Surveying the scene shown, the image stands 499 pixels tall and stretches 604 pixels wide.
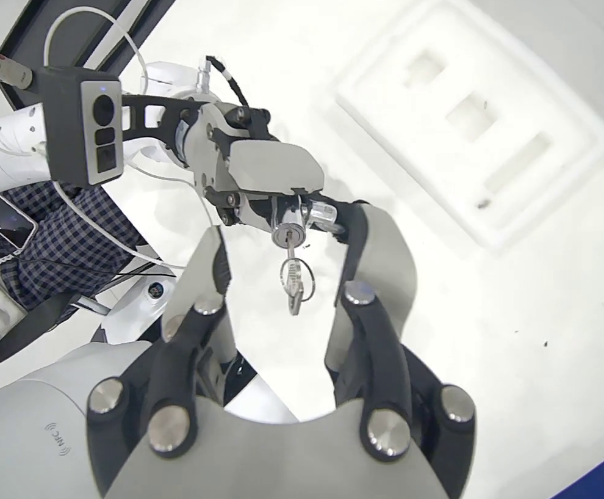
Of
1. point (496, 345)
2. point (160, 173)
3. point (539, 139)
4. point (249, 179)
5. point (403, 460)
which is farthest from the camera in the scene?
point (160, 173)

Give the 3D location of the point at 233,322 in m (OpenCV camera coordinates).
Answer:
(-0.119, 0.124, 0.505)

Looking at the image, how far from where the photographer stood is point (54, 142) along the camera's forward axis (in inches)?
6.50

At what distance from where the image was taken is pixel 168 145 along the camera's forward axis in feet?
0.852

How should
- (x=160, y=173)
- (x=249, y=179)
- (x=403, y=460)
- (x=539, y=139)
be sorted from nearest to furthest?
(x=403, y=460) < (x=249, y=179) < (x=539, y=139) < (x=160, y=173)

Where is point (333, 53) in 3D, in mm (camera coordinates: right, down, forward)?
(48, -306, 430)

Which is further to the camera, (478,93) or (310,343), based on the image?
(310,343)

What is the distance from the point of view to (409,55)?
384 millimetres

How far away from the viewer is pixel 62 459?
0.938ft

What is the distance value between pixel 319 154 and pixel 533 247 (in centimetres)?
33.5

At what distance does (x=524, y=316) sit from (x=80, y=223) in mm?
839

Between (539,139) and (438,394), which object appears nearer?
(438,394)

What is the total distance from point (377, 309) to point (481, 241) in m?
0.372

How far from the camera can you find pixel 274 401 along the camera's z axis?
780 millimetres

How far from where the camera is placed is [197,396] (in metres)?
0.067

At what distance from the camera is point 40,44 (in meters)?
0.813

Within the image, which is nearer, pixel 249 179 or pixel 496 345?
pixel 249 179

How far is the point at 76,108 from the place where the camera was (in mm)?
154

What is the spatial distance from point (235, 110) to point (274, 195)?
0.075 metres

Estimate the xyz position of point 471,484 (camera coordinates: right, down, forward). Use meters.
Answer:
(0.260, 0.360, 0.448)

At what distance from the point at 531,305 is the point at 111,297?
1.096 metres

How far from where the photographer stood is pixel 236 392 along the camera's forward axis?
0.809 metres

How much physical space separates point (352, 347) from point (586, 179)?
494mm
